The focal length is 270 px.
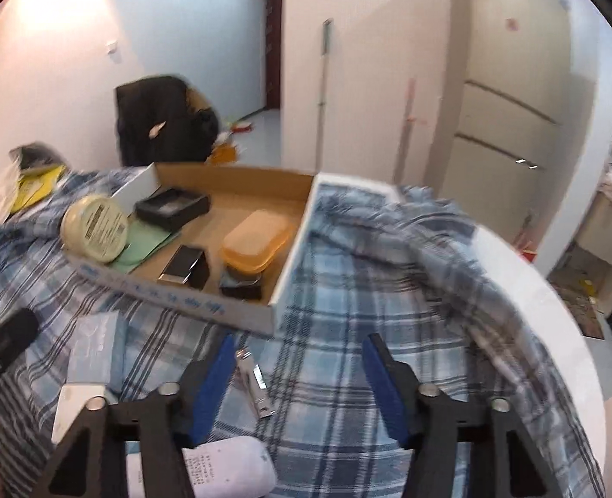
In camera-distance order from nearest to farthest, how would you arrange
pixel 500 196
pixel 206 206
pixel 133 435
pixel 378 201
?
pixel 133 435 < pixel 206 206 < pixel 378 201 < pixel 500 196

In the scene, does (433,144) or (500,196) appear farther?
(433,144)

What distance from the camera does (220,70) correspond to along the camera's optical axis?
2569mm

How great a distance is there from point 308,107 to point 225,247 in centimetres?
152.4

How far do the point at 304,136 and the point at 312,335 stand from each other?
5.241ft

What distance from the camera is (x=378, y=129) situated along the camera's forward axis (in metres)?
1.416

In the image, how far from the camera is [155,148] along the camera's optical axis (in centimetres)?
124.7

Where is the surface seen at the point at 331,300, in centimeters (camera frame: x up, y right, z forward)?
(-4.3, 2.2, 21.6)

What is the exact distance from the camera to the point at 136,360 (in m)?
0.157

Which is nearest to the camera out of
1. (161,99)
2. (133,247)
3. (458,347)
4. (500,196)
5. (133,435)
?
(133,435)

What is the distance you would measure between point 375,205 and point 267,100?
14.455 feet

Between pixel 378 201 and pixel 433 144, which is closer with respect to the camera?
pixel 378 201

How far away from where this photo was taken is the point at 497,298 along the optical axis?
15.8 cm

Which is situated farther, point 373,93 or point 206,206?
point 373,93

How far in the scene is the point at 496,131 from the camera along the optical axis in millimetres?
833

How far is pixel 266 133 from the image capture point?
2.939m

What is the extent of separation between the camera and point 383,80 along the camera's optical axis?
1233 millimetres

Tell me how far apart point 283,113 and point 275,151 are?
92.4cm

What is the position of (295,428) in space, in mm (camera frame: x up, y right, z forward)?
(-110, -5, 136)

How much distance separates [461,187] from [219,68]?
2981mm

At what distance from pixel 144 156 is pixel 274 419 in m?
1.620

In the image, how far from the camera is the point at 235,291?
200 millimetres

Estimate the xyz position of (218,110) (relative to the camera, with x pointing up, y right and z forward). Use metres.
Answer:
(1.725, -1.053, 2.816)
